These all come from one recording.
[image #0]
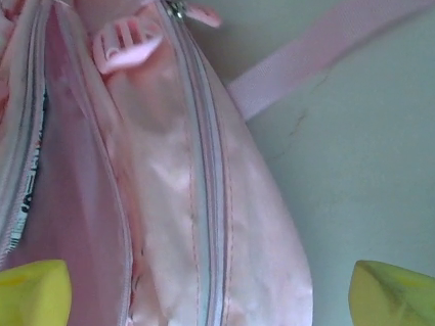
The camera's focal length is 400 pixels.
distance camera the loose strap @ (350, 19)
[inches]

8.7 inches

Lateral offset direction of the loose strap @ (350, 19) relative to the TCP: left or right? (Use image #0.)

Right

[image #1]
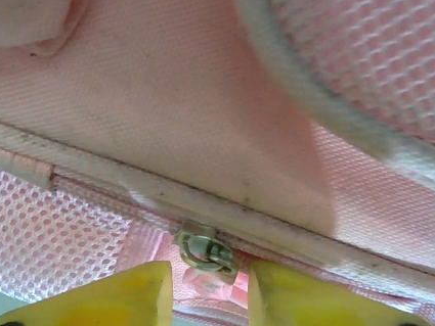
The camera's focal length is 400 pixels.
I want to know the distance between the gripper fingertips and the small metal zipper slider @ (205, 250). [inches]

0.5 inches

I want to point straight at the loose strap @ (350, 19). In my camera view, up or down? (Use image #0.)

Up

